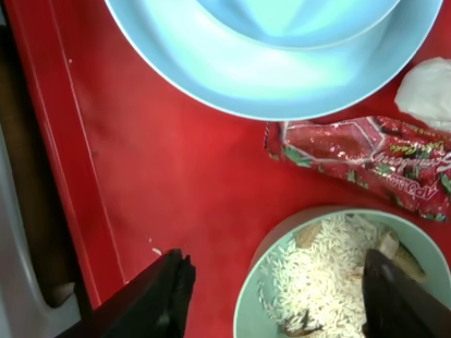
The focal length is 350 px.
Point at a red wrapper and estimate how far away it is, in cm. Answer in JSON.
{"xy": [375, 164], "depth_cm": 21.8}
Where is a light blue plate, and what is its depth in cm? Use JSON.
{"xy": [254, 83], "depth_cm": 19.6}
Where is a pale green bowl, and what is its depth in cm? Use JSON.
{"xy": [348, 279], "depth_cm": 21.9}
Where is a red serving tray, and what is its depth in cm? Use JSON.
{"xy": [146, 164], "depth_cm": 20.2}
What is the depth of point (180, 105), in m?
0.201
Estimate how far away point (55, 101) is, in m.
0.183
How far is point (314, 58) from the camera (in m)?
0.200
